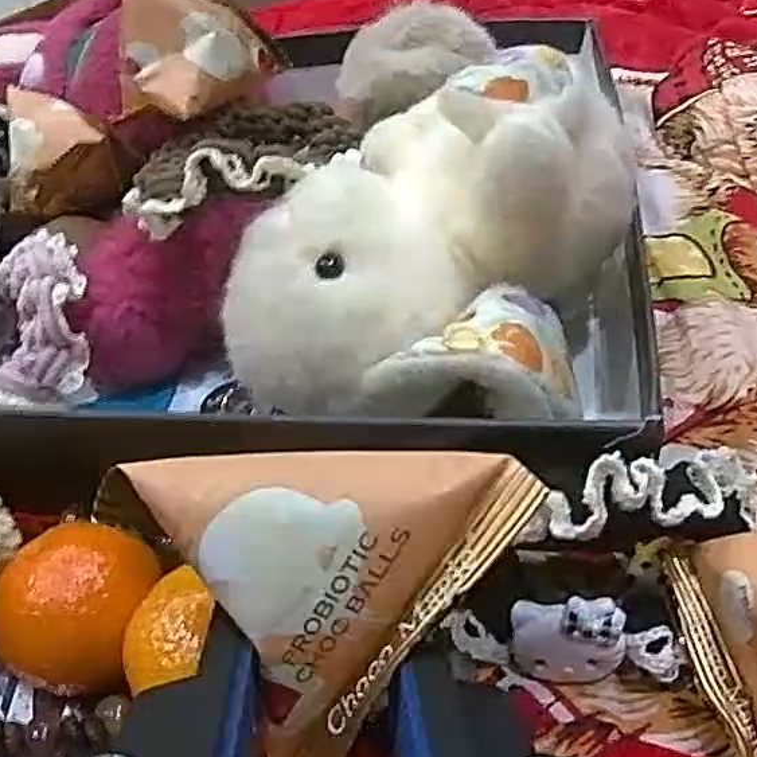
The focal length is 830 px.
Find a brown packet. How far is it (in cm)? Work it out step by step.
Pixel: (332, 558)
Opposite edges: (175, 460), (417, 641)
Span in the image = sqrt((417 - 175)**2 + (641 - 460)**2) = 302 px
Actual span ~ 4.1 cm
Distance from the camera = focal length * actual span / span in the image = 830 * 4.1 / 302 = 11.3 cm
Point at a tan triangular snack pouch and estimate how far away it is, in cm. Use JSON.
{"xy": [190, 49], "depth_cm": 21.0}
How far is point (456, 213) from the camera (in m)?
0.166
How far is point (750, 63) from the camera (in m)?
0.274
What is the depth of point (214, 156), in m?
0.170
